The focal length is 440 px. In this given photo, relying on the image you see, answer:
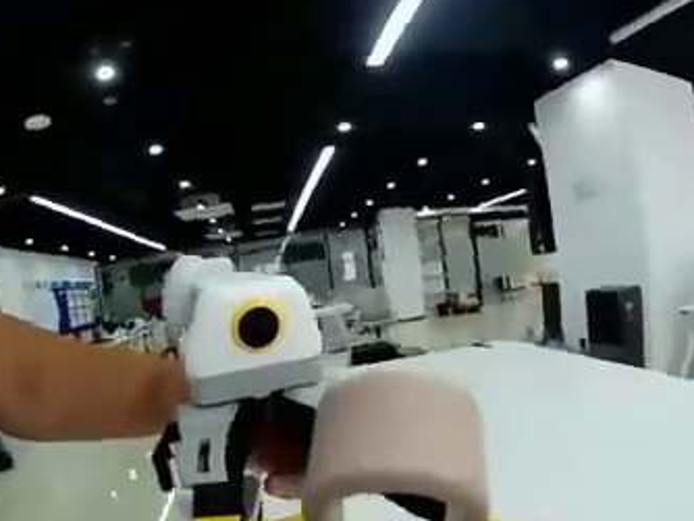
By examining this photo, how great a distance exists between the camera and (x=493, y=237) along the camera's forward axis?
6.415m

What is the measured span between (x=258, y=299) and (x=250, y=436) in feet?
0.267

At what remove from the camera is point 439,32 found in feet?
9.121

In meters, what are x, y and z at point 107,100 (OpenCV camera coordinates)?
(-2.005, -1.391, 3.114)

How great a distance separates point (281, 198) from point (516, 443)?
5.944 m

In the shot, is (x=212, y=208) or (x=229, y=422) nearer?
(x=229, y=422)

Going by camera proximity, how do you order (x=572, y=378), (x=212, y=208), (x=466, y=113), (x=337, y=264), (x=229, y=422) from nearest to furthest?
(x=229, y=422)
(x=572, y=378)
(x=466, y=113)
(x=212, y=208)
(x=337, y=264)

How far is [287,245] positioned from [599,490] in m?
6.405

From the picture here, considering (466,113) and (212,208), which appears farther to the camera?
(212,208)

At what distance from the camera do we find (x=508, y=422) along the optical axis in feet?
3.242

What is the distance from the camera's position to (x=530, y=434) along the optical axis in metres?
0.881

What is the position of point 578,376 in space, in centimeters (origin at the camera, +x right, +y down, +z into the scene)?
(74.6, 36.1, 124.5)

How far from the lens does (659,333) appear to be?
2441 mm

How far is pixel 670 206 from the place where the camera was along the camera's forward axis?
2.534 meters

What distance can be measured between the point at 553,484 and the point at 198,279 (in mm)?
707

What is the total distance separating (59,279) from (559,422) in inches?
304.04

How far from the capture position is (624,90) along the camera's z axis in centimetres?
252.5

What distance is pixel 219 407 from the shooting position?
0.228 metres

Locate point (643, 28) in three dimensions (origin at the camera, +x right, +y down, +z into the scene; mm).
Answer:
(2015, -1793, 2312)

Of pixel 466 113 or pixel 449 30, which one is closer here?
pixel 449 30

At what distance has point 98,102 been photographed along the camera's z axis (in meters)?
3.092

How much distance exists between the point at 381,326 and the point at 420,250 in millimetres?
1332

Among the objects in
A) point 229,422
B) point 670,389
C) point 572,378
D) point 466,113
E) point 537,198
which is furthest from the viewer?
point 466,113
